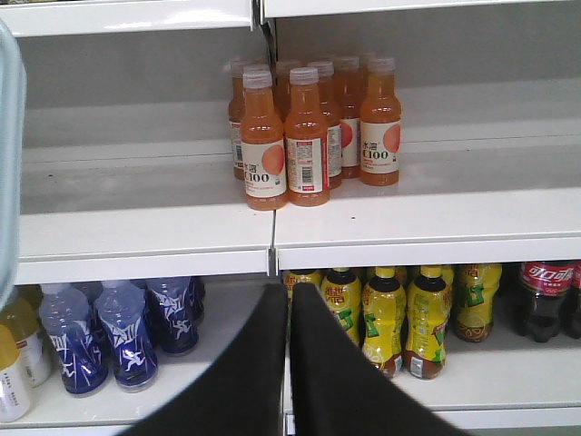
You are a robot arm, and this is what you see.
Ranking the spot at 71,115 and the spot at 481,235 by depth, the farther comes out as the spot at 71,115.
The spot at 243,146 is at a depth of 644 millimetres.
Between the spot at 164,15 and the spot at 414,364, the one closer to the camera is the spot at 164,15.
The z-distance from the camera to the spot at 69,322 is 696 millimetres.
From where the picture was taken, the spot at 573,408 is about 677 millimetres away.
